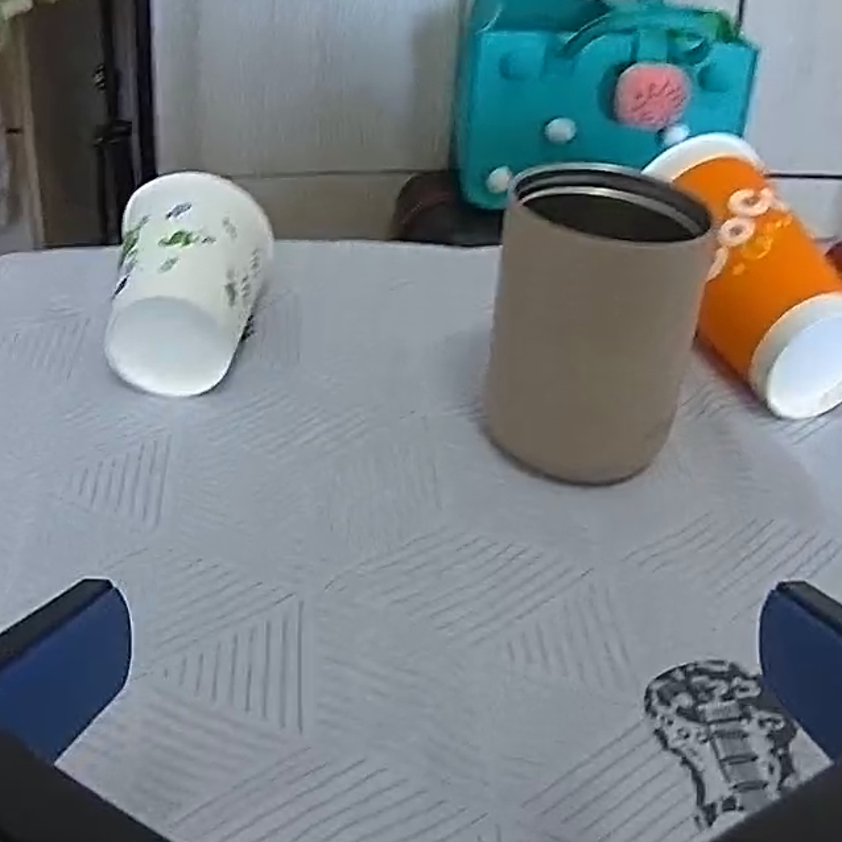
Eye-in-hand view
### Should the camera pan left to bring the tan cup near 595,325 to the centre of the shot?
No.

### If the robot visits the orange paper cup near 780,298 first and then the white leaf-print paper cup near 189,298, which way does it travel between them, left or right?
Left.

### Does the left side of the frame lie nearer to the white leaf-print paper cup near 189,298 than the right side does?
Yes.

